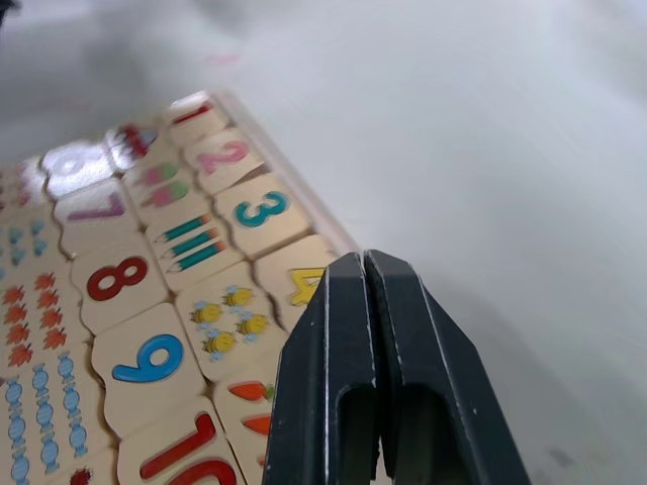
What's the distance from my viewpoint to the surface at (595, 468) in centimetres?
10.1

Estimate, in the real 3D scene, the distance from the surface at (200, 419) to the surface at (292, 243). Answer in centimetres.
6.5

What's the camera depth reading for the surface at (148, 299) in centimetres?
13.2

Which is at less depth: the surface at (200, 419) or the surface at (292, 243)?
surface at (200, 419)

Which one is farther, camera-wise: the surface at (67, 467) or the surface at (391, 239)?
surface at (391, 239)

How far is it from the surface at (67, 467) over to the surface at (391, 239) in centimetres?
12.0

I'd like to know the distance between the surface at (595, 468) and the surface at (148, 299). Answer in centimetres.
13.9

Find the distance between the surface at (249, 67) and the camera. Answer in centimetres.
22.3

